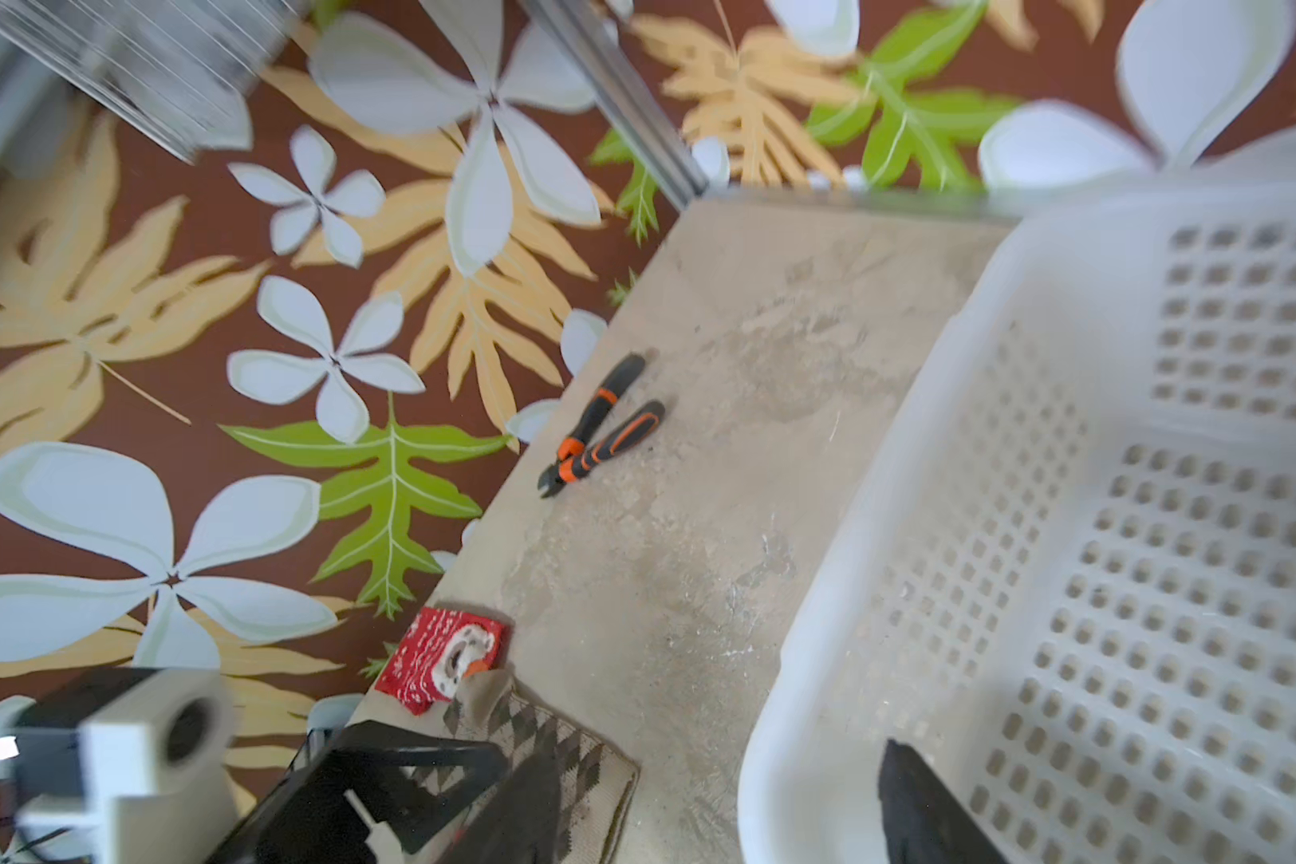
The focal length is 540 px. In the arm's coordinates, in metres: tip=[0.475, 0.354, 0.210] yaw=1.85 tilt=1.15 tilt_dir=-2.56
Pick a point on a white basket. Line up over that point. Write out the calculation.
White basket: pixel (1145, 596)
Spot straight below the gripper: (967, 833)
Gap right in the image ≈ 0.089 m
Gap up in the image ≈ 0.075 m
Image right, in the arm's axes = (cos(yaw), sin(yaw)) = (cos(1.85), sin(1.85)) = (-0.276, 0.961)
Image up, in the arm's axes = (-sin(yaw), cos(yaw)) = (-0.961, -0.276)
Move = gap right · image right + gap up · image up = 0.089 · (-0.276, 0.961) + 0.075 · (-0.961, -0.276) = (-0.097, 0.065) m
Target = tip + move = (0.475, 0.354) + (-0.097, 0.065) = (0.378, 0.419) m
Length of the move = √((-0.097)² + 0.065²) = 0.117 m
Lined up before moving (within 0.02 m)? 0.117 ≥ 0.02, so no
